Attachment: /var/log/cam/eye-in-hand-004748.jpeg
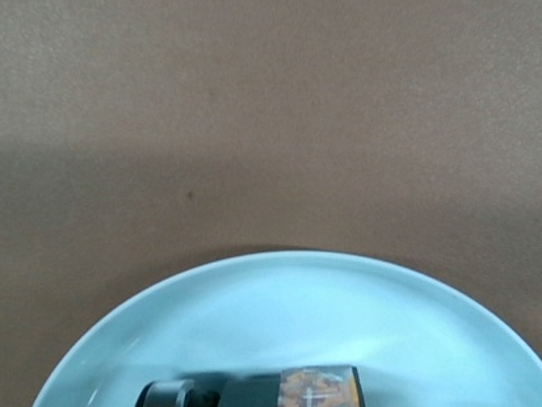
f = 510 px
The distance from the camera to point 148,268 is 167 mm.
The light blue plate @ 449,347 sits 159 mm from the camera.
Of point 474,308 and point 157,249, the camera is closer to point 474,308.
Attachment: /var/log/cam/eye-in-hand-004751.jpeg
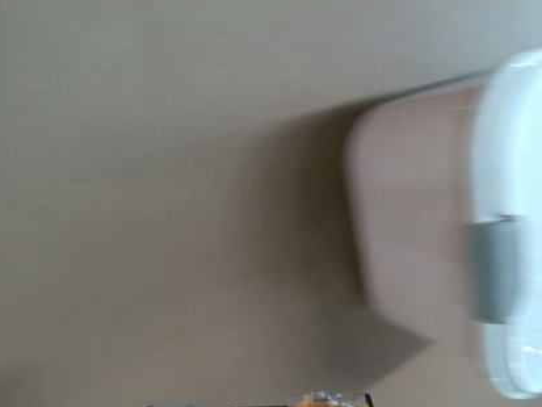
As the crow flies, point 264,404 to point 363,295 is 129 mm.
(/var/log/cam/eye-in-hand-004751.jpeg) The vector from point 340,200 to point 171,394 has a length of 202 mm.
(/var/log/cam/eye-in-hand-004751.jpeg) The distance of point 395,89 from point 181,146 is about 214 mm.
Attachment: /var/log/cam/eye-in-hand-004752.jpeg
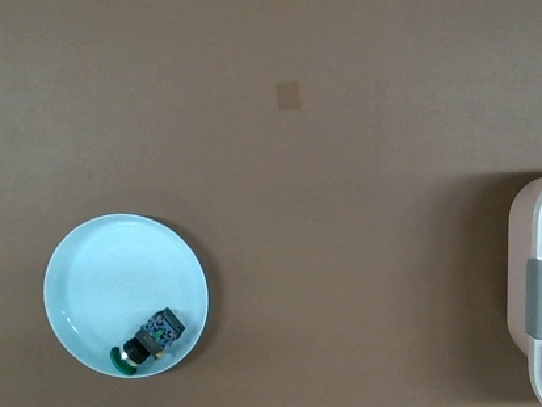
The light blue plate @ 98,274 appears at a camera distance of 580 mm.
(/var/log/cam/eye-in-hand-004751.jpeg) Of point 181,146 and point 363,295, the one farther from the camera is point 363,295.
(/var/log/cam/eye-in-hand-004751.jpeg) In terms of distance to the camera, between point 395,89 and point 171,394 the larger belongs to point 395,89.
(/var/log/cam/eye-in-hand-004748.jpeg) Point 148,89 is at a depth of 160 mm.
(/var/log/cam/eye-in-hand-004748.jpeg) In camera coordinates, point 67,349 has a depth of 172 mm.
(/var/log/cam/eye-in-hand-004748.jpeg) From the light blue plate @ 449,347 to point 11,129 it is 155 mm.
